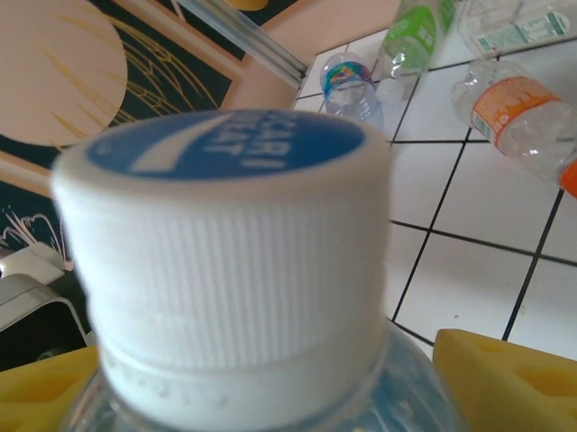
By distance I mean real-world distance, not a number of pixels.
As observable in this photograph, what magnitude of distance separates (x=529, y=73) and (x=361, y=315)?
38.3 centimetres

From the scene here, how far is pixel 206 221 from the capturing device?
0.157 feet

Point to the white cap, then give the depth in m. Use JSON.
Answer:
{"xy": [224, 242], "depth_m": 0.049}

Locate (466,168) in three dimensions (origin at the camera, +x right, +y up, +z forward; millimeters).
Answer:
(177, 51, 352)

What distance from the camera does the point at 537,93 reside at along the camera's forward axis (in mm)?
273

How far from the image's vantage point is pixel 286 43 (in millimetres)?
718

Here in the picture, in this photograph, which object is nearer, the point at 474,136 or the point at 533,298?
the point at 533,298

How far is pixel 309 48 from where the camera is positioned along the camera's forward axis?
0.702 meters

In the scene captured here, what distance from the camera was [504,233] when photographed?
0.987 ft

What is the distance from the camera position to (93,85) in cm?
60.7

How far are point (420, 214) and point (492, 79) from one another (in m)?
0.141

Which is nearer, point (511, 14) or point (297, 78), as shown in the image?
point (511, 14)

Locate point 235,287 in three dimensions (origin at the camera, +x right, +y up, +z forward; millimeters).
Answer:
(-7, -10, 50)

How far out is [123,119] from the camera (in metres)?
0.638

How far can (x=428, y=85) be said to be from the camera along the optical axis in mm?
436

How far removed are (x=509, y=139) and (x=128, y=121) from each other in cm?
60.3

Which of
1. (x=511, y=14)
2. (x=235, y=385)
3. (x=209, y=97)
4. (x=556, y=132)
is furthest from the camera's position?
(x=209, y=97)

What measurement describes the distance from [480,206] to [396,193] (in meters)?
0.102
